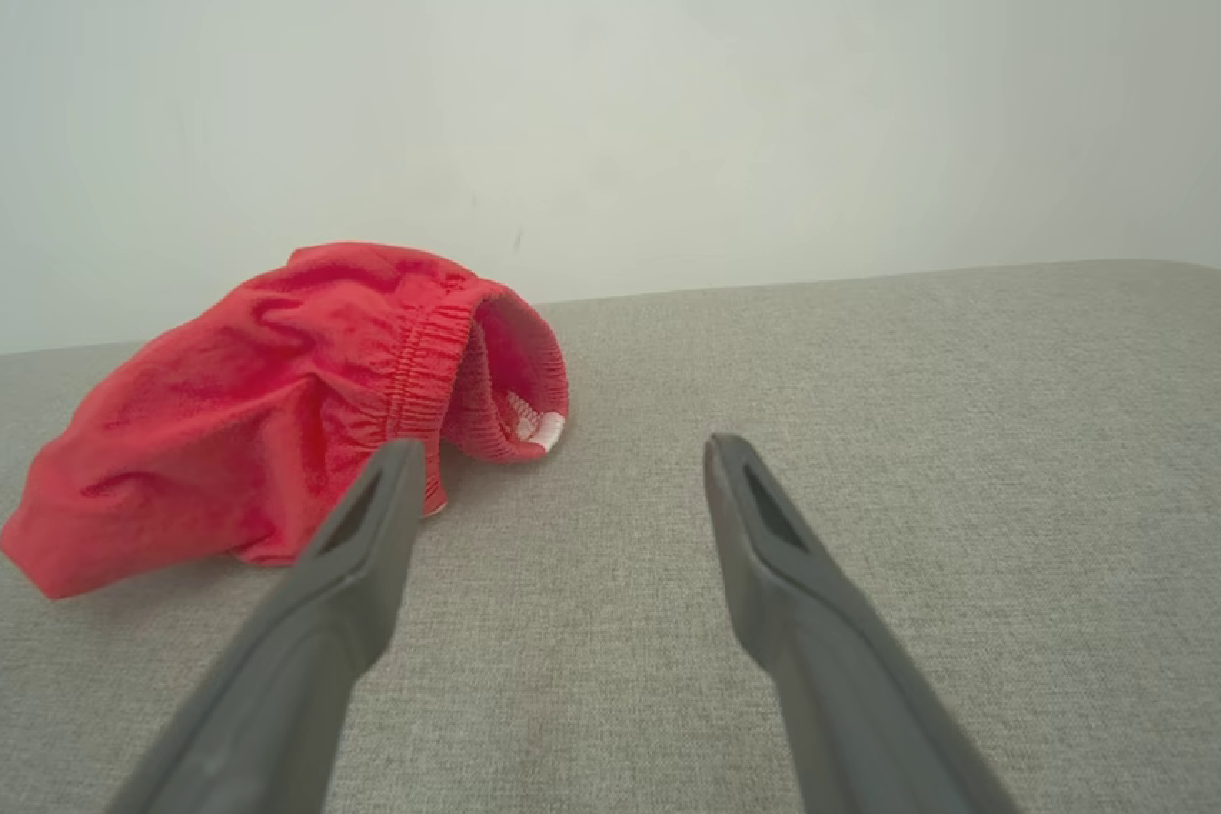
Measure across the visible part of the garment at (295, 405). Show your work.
Physical span ~ 18.5 cm
Endpoints: (21, 500), (542, 321)
Apparent span = sqrt((542 - 21)**2 + (500 - 321)**2) = 551 px
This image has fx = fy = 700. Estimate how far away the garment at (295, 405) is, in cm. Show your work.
Distance from the camera = focal length * physical span / apparent span = 700 * 18.5 / 551 = 23.5 cm
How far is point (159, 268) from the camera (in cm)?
65.6
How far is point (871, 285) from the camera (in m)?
0.44
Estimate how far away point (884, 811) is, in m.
0.06
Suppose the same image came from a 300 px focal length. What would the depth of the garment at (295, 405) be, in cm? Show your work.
Distance from the camera = focal length * physical span / apparent span = 300 * 18.5 / 551 = 10.1 cm
